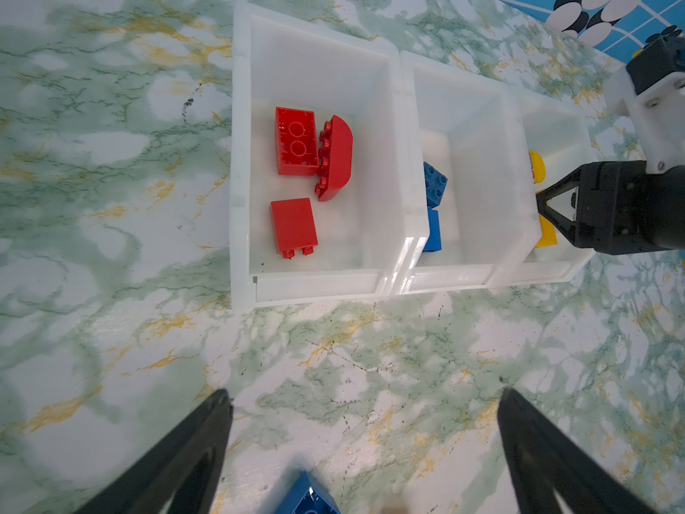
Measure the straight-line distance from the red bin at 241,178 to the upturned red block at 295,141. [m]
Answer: Looks like 0.088 metres.
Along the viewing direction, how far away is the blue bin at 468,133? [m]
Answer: The camera is 0.287 metres from the blue bin at 468,133.
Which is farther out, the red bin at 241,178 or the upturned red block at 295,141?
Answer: The upturned red block is the farther one.
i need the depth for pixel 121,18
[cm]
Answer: Somewhere near 22.7 centimetres.
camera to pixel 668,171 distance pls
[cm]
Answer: Roughly 18.7 centimetres from the viewpoint.
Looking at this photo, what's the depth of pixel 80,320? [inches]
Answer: I'd estimate 7.9 inches.
